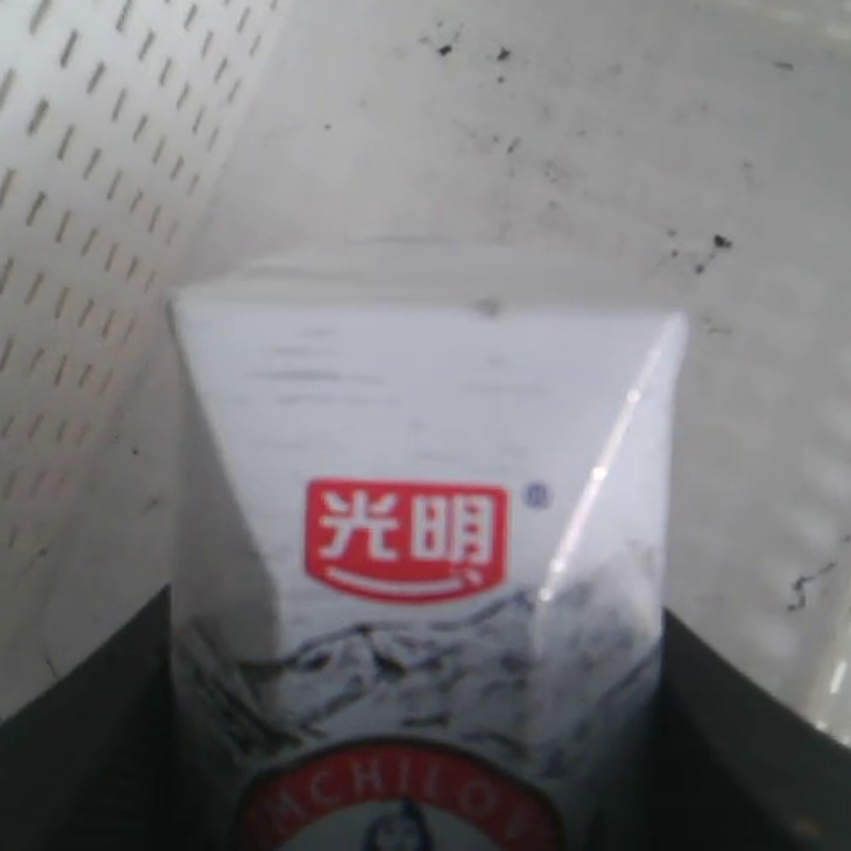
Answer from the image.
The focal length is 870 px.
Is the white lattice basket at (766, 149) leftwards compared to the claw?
No.
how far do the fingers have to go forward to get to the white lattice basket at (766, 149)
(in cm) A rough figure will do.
6cm.
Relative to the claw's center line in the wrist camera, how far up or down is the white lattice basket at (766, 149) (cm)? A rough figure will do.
6cm up.
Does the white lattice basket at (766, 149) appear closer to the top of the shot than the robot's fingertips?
Yes.
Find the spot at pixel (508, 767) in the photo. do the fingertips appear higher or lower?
Higher.
